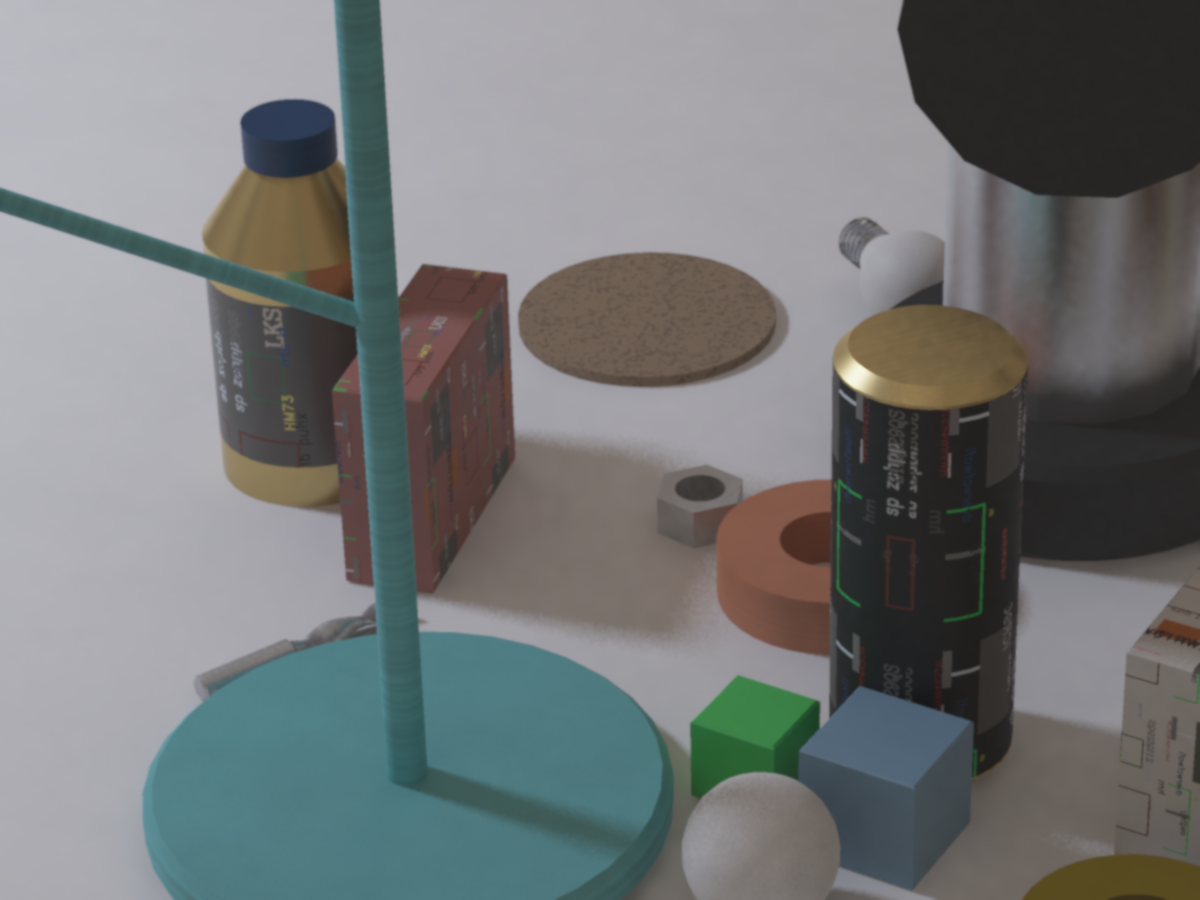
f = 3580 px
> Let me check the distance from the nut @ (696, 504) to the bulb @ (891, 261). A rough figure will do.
15 centimeters.
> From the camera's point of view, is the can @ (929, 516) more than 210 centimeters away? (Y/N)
N.
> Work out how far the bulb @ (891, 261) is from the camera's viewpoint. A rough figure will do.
123 centimeters.
